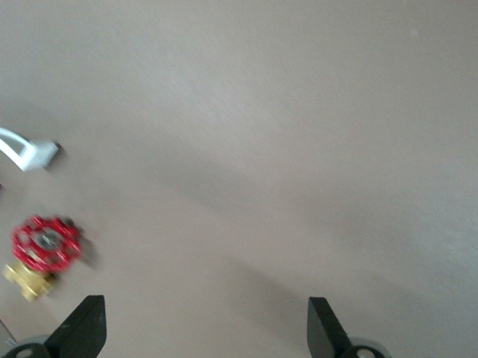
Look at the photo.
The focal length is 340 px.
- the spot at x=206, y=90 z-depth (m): 0.266
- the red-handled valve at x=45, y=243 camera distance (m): 0.266
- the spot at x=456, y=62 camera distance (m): 0.233
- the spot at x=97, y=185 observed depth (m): 0.290
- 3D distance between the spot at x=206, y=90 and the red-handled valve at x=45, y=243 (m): 0.176
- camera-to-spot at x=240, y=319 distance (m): 0.275
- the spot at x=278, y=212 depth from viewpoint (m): 0.263
